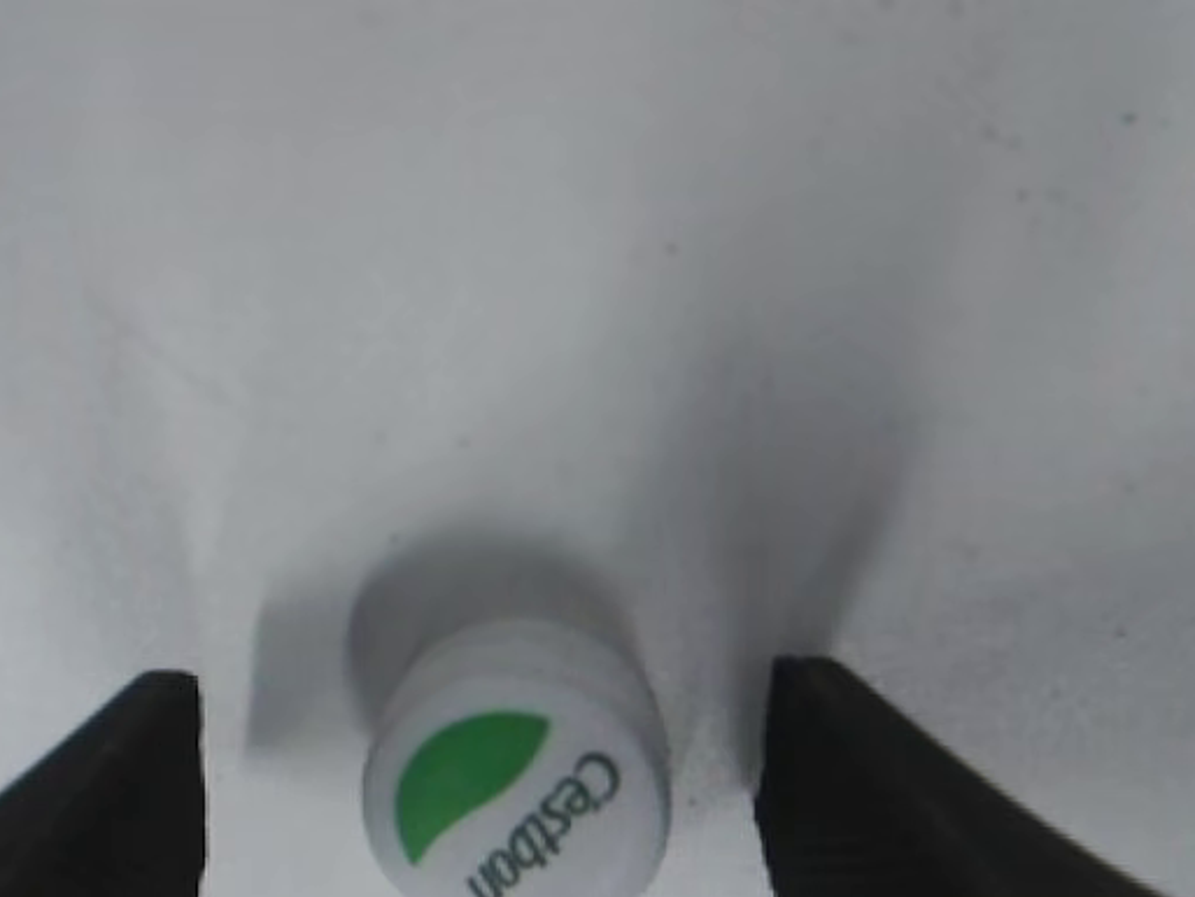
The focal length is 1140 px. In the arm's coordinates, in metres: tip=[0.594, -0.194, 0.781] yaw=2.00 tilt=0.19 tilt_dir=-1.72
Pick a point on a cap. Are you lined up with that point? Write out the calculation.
Cap: at (515, 814)
Spot straight below the gripper: (490, 756)
Gap right in the image ≈ 0.004 m
Gap up in the image ≈ 0.001 m
Image right, in the arm's axes = (cos(yaw), sin(yaw)) = (cos(2.00), sin(2.00)) = (-0.416, 0.909)
Image up, in the arm's axes = (-sin(yaw), cos(yaw)) = (-0.909, -0.416)
Move = gap right × image right + gap up × image up = 0.004 × (-0.416, 0.909) + 0.001 × (-0.909, -0.416) = (-0.003, 0.003) m
New position = tip + move = (0.594, -0.194) + (-0.003, 0.003) = (0.591, -0.191) m
Length of the move = √((-0.003)² + 0.003²) = 0.004 m
Lined up (within 0.02 m)? 0.004 < 0.02, so yes
